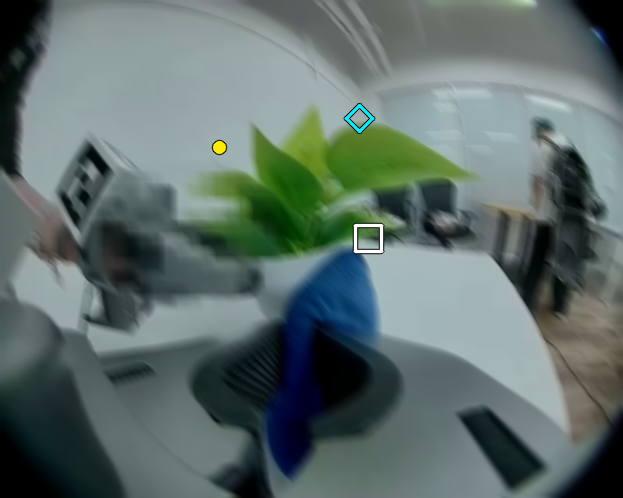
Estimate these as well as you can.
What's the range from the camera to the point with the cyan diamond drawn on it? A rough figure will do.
Approx. 1.74 meters
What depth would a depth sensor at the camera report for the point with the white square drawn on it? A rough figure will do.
Approx. 2.33 meters
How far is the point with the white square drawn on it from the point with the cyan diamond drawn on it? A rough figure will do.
Approx. 1.76 meters
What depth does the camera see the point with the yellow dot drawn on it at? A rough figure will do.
Approx. 0.58 meters
